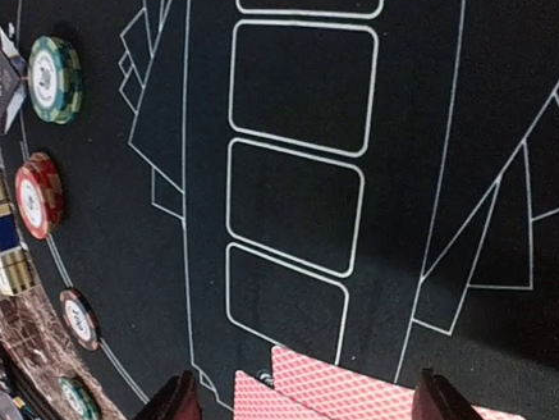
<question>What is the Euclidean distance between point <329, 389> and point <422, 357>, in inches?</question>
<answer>roughly 1.5 inches</answer>
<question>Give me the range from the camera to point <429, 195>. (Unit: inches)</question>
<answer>roughly 4.0 inches</answer>
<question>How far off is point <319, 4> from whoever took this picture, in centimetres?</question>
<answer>roughly 10.4 centimetres</answer>
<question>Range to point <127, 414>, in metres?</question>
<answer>roughly 0.251 metres</answer>
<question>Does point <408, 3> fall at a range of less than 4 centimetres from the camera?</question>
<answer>no</answer>
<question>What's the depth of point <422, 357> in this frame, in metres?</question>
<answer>roughly 0.116 metres</answer>
